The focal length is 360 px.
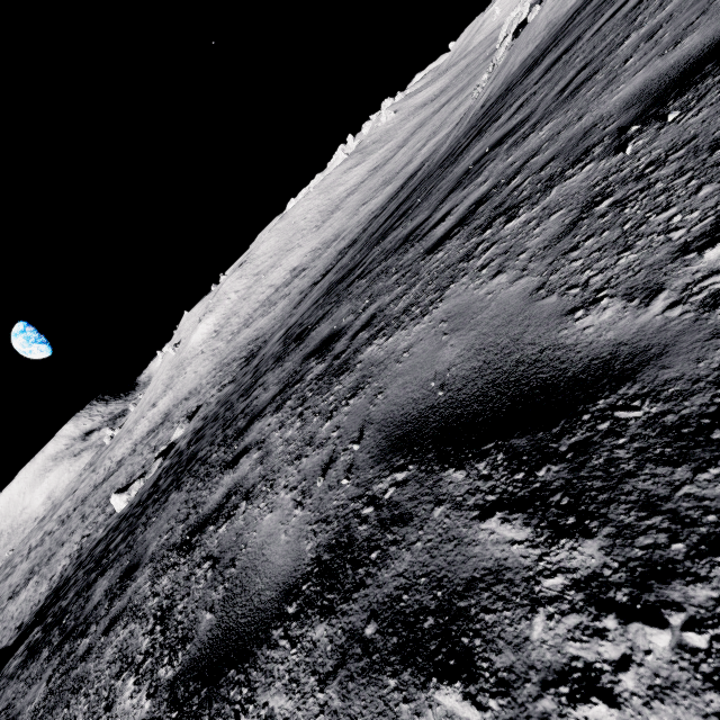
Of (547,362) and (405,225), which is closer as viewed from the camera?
(547,362)

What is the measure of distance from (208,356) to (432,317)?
6176 cm

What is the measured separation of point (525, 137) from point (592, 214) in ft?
10.5

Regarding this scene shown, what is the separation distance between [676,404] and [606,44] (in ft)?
18.4

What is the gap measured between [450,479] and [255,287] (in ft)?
223

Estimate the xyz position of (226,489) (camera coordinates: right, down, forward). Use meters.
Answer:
(-1.45, 1.41, 3.90)

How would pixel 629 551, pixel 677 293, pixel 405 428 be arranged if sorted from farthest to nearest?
pixel 405 428
pixel 677 293
pixel 629 551

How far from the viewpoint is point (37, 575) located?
35.8 meters

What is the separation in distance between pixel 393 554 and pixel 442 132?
47.4m

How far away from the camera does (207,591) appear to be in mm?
2414

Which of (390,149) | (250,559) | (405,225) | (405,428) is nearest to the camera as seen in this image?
(405,428)

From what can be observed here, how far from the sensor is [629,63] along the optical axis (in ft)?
10.3

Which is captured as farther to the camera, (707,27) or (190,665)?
(707,27)

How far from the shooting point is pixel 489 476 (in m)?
1.21

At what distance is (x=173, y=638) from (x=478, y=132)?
9941mm

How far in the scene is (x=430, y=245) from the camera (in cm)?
434

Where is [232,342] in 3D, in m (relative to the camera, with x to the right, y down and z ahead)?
(-18.19, -2.48, 51.28)

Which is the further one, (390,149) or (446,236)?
(390,149)

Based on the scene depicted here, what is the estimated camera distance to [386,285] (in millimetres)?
4770

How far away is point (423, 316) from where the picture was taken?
2807 millimetres

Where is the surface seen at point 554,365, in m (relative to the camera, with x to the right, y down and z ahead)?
(0.72, 0.02, 1.34)

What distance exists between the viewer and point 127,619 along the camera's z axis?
3.45 m

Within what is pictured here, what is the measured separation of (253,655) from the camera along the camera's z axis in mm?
1549
